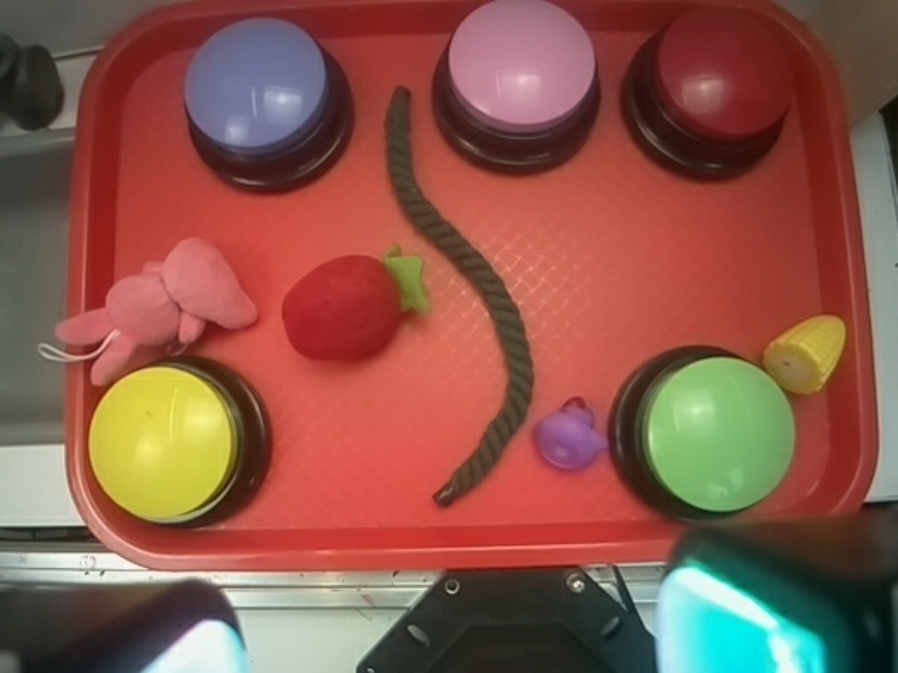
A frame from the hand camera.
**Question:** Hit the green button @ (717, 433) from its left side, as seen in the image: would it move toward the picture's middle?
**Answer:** No.

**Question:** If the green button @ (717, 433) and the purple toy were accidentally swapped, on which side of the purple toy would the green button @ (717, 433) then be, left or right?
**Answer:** Left.

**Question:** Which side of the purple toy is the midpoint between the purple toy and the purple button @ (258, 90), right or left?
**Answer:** Left.

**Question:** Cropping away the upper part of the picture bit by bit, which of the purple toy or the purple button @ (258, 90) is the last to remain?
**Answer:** The purple toy.

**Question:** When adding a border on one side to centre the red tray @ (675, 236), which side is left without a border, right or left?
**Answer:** Left.

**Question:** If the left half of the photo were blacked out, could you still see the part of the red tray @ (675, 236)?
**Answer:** Yes.

